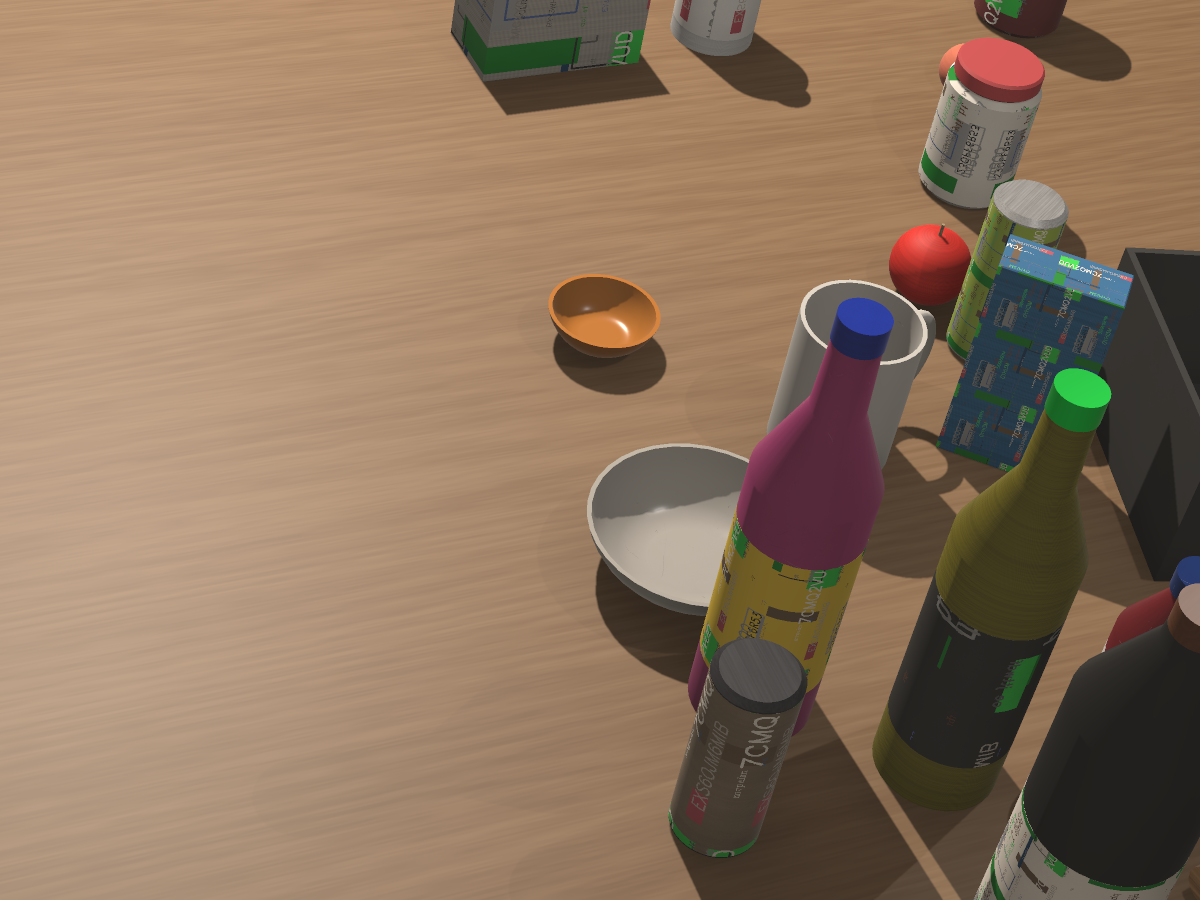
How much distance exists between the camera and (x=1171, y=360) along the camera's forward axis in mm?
1543

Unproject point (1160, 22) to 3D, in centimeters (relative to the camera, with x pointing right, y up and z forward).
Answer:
(49.2, 37.6, 208.2)

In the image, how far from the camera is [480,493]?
151.9 cm

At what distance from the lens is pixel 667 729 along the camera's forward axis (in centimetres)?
140.0

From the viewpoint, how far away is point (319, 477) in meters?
1.507

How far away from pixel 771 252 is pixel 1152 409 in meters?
0.324

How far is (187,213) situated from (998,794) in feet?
2.301

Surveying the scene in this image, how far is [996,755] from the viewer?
1.363 metres

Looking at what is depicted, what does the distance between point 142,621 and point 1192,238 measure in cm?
90.2

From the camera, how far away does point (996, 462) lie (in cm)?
161.2

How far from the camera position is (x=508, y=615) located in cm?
144.6

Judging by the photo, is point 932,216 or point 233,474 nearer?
point 233,474

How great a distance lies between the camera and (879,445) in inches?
61.67

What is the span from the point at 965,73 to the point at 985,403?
1.007ft

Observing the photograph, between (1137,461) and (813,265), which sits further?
(813,265)

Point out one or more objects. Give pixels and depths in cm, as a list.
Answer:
- box (1029, 346): 154.4 cm
- bottle (993, 613): 127.6 cm

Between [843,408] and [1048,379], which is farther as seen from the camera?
[1048,379]

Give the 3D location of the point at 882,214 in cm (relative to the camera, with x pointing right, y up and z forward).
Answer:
(21.6, 18.0, 180.9)
